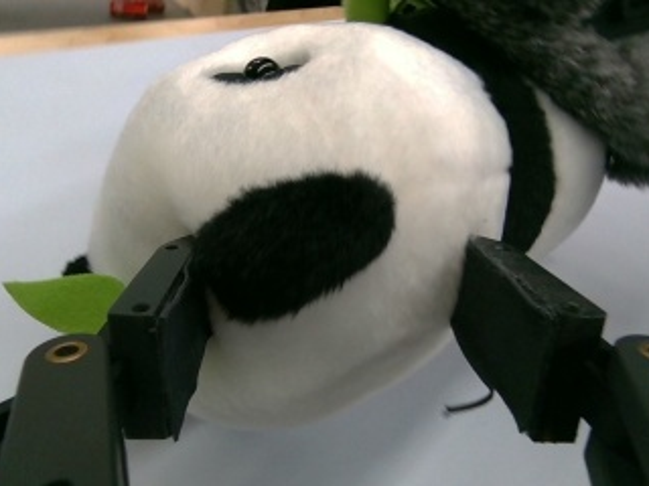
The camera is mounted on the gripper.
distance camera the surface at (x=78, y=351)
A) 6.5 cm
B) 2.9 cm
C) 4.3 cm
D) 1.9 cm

A

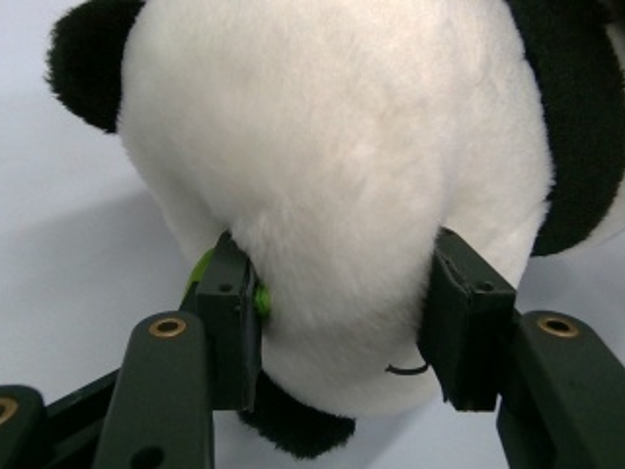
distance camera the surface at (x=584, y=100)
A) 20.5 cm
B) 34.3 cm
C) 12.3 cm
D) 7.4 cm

C

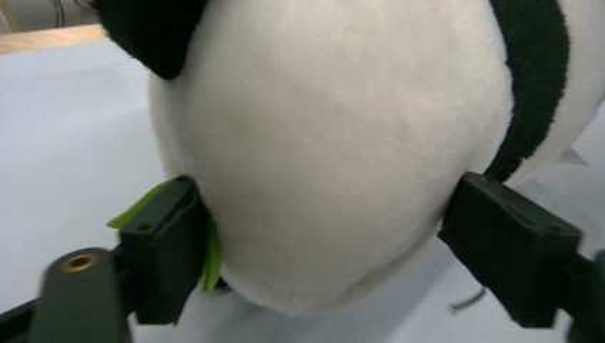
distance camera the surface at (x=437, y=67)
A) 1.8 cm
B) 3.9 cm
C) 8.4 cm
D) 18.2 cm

C

